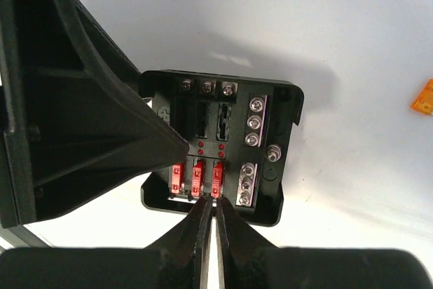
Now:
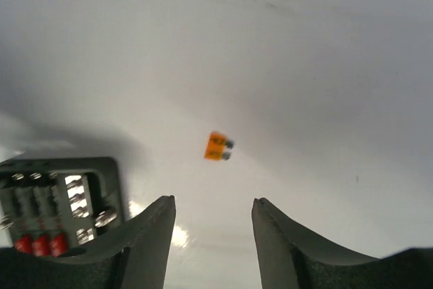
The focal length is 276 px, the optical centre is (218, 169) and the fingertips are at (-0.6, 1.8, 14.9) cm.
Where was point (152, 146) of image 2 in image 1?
[349, 81]
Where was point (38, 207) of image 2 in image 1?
[203, 126]
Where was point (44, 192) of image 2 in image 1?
[214, 110]
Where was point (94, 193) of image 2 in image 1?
[273, 119]
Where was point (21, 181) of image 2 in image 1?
[193, 91]
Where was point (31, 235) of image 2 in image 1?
[186, 160]
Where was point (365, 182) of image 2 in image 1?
out of view
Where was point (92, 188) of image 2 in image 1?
[273, 112]
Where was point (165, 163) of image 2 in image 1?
[357, 106]
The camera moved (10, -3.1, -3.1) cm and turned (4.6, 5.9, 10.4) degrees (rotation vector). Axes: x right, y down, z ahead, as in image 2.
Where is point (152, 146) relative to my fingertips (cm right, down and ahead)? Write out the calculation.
Match in image 1: (349, 81)
Lens distortion: small
With the camera's turn undone = (349, 81) rotated by (-4.6, -5.9, -10.4) degrees = (298, 89)
Disparity in x = 298 - 152 = 146 px
Pixels from centre = 298 - 218 = 80 px
Depth = (focal length * move right - pixels from centre * move ahead) / disparity = (276 * 10 - 80 * (-3.1)) / 146 = (2760 - (-248)) / 146 = 3008 / 146 = 20.6 cm
Right of the camera = (x - centre x) * depth / focal length = (152 - 218) * 20.6 / 276 = -4.9 cm
Down from the camera = (y - centre y) * depth / focal length = (146 - 169) * 20.6 / 276 = -1.7 cm
Offset = (right, down, depth) - fingertips = (-4.9, -1.7, 20.6) - (-0.6, 1.8, 14.9) = (-4.3, -3.5, 5.7) cm
Between the fingers? no
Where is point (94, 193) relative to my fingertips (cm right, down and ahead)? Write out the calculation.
Match in image 1: (273, 119)
Lens distortion: small
With the camera's turn undone = (273, 119) rotated by (-4.6, -5.9, -10.4) degrees = (236, 136)
Disparity in x = 236 - 94 = 142 px
Pixels from centre = 236 - 218 = 18 px
Depth = (focal length * move right - pixels from centre * move ahead) / disparity = (276 * 10 - 18 * (-3.1)) / 142 = (2760 - (-55.8)) / 142 = 2815.8 / 142 = 19.8 cm
Right of the camera = (x - centre x) * depth / focal length = (94 - 218) * 19.8 / 276 = -8.9 cm
Down from the camera = (y - centre y) * depth / focal length = (193 - 169) * 19.8 / 276 = 1.7 cm
Offset = (right, down, depth) - fingertips = (-8.9, 1.7, 19.8) - (-0.6, 1.8, 14.9) = (-8.3, -0.1, 4.9) cm
Between the fingers? no
